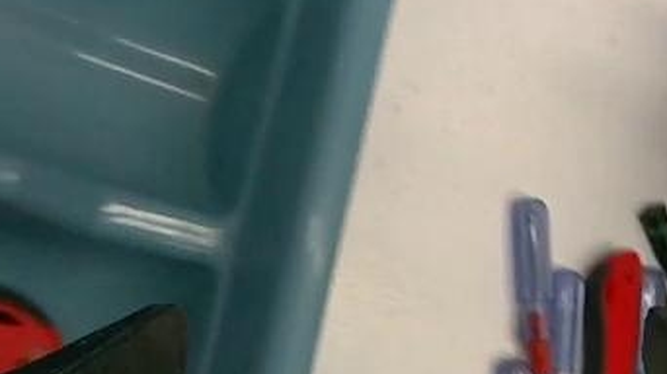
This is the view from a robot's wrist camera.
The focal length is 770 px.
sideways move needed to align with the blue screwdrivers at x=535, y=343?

right by 5.8 centimeters

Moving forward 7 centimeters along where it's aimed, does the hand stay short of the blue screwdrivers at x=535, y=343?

yep

